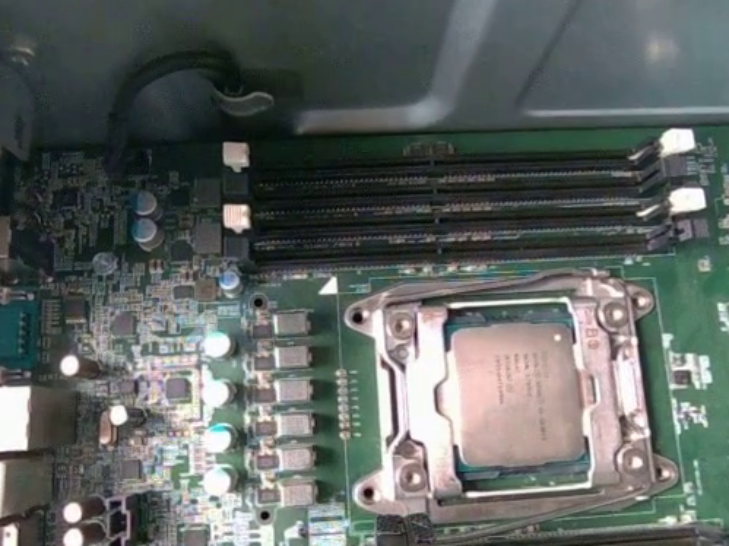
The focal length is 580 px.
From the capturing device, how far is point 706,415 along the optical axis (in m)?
0.18

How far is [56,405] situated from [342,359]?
0.09m

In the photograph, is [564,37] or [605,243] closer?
[564,37]

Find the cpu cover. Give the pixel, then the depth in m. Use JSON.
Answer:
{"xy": [624, 390], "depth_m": 0.181}

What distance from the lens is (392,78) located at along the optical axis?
0.18 meters

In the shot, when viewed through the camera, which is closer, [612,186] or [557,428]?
[557,428]

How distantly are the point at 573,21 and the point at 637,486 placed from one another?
13.7cm

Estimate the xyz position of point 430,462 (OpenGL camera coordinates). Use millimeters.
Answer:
(20, -57, -171)

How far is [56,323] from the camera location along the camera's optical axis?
0.602 feet

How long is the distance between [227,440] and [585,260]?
0.426ft

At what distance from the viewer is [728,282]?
7.74 inches

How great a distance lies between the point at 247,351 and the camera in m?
0.18

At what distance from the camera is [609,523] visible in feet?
0.57

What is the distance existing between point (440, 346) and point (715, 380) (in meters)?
0.09

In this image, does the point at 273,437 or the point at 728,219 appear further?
the point at 728,219

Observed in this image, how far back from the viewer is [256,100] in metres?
0.18

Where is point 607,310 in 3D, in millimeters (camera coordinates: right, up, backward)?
(78, -12, -185)

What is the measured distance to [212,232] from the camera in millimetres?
187

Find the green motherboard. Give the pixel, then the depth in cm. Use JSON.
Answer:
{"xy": [158, 390], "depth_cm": 18.0}
